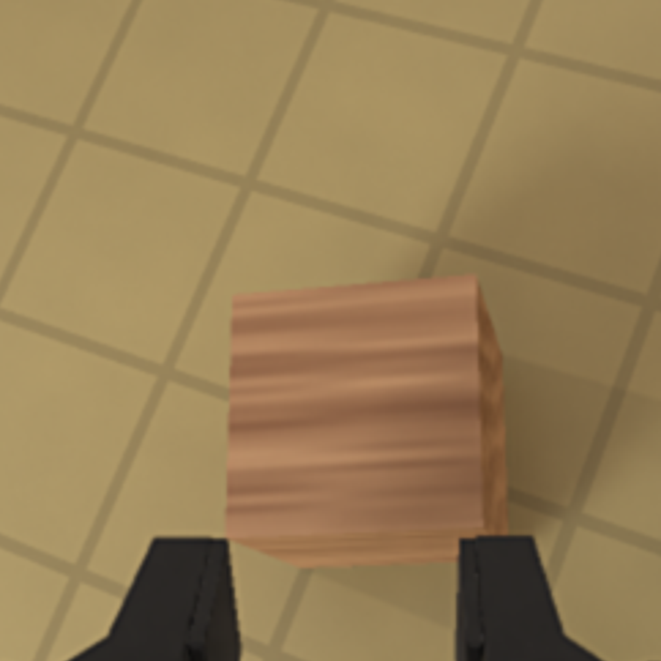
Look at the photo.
**If I'm looking through this camera, how far away is the cube seen at (364, 422), in inches? Answer in a sentence.**
The distance from the camera to the cube seen at (364, 422) is 7.1 inches.

**In the actual world, the cube seen at (364, 422) is how far from the spot at pixel (310, 277), in inches? Answer in a sentence.**
In the real scene, the cube seen at (364, 422) and the spot at pixel (310, 277) are separated by 2.8 inches, point to point.

**Tell me how far into the scene the spot at pixel (17, 12) sits, measured from the camera. [inches] Answer in a sentence.**
The distance between the lens and the spot at pixel (17, 12) is 11.5 inches.

**From this vantage point, how far off is the spot at pixel (310, 277), in inches? Answer in a sentence.**
The camera sees the spot at pixel (310, 277) at a depth of 9.6 inches.

